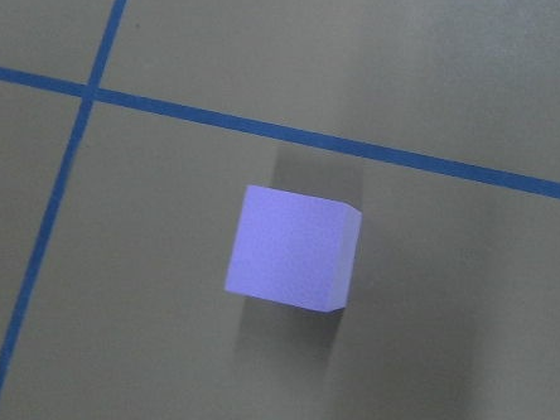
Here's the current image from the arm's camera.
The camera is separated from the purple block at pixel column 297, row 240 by 33.0cm.
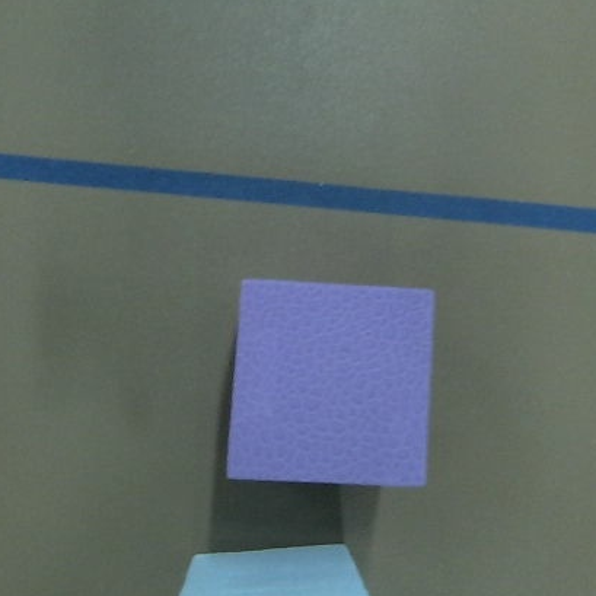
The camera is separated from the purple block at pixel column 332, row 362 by 21.3cm.
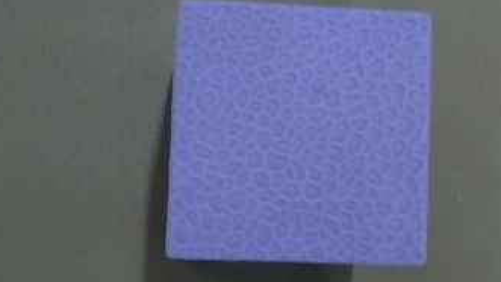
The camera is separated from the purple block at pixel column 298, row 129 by 16.3cm.
